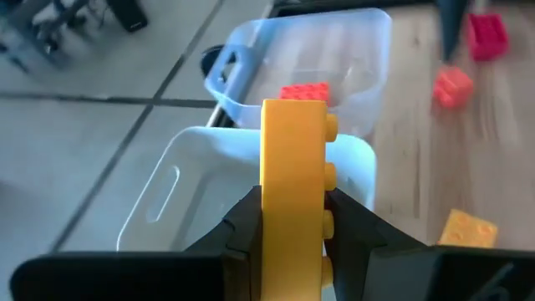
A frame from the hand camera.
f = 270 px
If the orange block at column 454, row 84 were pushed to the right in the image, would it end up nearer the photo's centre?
No.

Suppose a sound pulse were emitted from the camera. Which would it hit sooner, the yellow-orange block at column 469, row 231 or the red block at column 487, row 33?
The yellow-orange block.

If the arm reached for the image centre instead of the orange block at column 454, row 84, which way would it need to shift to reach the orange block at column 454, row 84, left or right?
Right.

